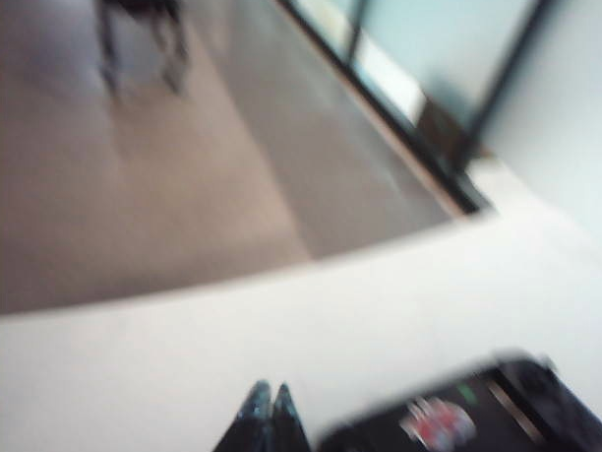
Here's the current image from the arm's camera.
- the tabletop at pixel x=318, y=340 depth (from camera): 38.5 centimeters.
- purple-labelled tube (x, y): Not visible.
